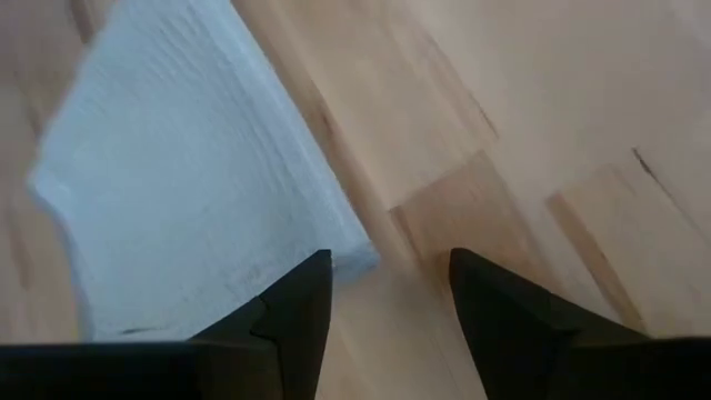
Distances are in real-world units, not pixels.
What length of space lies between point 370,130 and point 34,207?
32.6 centimetres

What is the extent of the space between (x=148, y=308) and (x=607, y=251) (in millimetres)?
208

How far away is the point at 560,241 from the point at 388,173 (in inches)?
2.16

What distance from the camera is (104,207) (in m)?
0.215

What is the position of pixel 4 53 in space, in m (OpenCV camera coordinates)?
(-0.316, -0.132, 0.321)

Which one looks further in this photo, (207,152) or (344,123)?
(207,152)

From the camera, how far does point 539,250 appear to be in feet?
0.323

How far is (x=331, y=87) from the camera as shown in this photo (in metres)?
0.133

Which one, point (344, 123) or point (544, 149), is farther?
point (344, 123)

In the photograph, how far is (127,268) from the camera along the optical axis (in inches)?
7.93

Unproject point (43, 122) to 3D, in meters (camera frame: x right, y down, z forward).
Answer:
(-0.248, -0.062, 0.282)

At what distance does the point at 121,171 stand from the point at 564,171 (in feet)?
0.704

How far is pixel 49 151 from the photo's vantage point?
243 millimetres

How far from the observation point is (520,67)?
0.325 feet

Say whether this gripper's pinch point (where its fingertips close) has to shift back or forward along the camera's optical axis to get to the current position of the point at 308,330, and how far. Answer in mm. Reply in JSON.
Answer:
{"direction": "back", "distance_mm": 33}

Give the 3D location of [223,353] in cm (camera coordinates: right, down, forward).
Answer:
(-1.5, 1.7, 4.0)

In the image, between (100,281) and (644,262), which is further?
(100,281)

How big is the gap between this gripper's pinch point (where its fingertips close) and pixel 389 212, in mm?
20

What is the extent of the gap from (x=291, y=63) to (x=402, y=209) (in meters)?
0.074

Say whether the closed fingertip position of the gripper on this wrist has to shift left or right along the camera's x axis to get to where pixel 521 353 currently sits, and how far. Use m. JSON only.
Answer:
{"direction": "right", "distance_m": 0.021}

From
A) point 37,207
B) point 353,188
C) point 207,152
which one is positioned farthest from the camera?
point 37,207

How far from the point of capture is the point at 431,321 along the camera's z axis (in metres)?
0.115

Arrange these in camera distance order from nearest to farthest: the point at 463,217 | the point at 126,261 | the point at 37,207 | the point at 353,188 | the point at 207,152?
the point at 463,217 < the point at 353,188 < the point at 207,152 < the point at 126,261 < the point at 37,207

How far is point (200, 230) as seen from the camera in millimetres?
166

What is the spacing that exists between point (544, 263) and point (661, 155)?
37 mm

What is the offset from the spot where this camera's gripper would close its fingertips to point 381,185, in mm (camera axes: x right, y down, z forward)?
(-3, -24, 14)

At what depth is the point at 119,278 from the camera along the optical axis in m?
0.206
